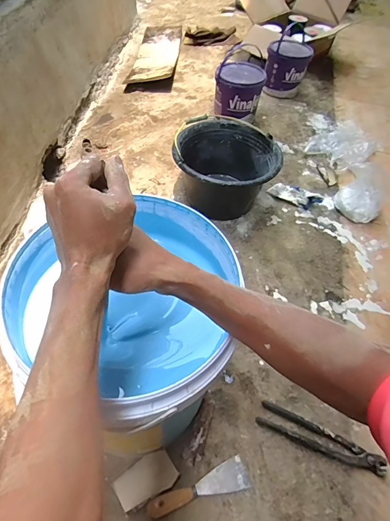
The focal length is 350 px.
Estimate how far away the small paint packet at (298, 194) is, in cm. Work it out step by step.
Opposite edges: (273, 185), (320, 203)
Physical size parallel to the image plane: about 15.8 cm
Size in pixels = sqrt((320 - 273)^2 + (203 - 185)^2) = 50 px
Distance from the camera = focal length * physical size / size in pixels = 350 * 15.8 / 50 = 110.6 cm
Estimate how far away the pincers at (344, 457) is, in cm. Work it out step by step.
Opposite edges: (262, 406), (387, 467)
Physical size parallel to the image plane: about 25.6 cm
Size in pixels = sqrt((387 - 262)^2 + (467 - 406)^2) = 139 px
Distance from the camera = focal length * physical size / size in pixels = 350 * 25.6 / 139 = 64.5 cm
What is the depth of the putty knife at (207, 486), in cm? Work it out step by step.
Opposite edges: (150, 517), (246, 469)
Physical size parallel to the image plane: about 18.0 cm
Size in pixels = sqrt((246 - 150)^2 + (517 - 469)^2) = 107 px
Distance from the camera = focal length * physical size / size in pixels = 350 * 18.0 / 107 = 58.9 cm
